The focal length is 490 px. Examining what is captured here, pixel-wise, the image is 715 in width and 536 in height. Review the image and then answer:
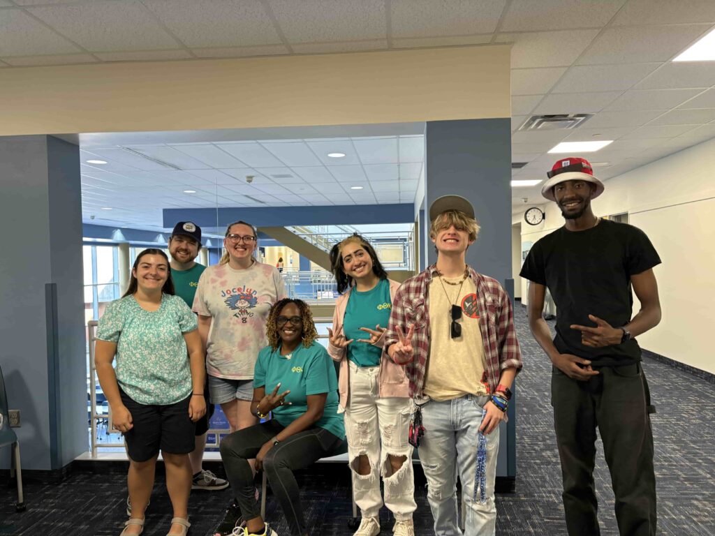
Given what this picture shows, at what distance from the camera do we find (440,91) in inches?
116

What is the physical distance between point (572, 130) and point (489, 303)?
404 cm

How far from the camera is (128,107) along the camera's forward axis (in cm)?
312

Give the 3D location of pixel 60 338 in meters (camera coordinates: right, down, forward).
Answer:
(-1.96, 0.47, 3.21)

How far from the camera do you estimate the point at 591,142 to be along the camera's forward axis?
18.7ft

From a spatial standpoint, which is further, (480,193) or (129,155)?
(129,155)

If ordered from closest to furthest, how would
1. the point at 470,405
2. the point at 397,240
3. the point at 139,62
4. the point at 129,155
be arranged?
the point at 470,405 < the point at 139,62 < the point at 129,155 < the point at 397,240

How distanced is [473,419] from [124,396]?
5.55 ft

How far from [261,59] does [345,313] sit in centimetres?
179

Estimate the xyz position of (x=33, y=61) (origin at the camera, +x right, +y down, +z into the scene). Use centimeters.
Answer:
(-203, -130, 305)

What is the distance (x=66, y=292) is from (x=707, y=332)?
6.45 m

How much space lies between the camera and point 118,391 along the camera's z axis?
239 centimetres

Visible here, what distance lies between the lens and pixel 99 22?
2.55 m

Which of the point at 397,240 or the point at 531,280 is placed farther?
the point at 397,240

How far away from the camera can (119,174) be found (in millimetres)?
7023

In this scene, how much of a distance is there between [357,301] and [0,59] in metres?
2.75

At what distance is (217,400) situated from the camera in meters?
2.68

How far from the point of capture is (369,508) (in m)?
2.36

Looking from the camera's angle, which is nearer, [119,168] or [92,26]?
[92,26]

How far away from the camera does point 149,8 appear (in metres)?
2.42

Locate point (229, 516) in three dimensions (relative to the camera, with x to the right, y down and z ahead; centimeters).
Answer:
(-65, 126, 247)

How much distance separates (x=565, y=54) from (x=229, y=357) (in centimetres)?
276

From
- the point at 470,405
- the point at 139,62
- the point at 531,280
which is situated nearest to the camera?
the point at 470,405
